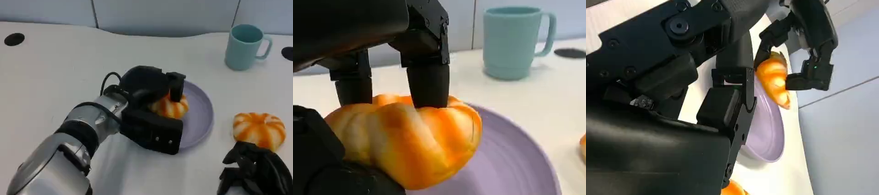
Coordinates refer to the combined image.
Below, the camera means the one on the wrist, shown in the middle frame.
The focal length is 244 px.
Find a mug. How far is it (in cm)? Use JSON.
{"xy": [514, 42], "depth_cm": 32.4}
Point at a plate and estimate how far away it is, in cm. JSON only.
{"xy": [507, 190], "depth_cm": 18.3}
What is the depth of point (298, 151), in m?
0.080
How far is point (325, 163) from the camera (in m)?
0.086
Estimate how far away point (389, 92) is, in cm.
35.0
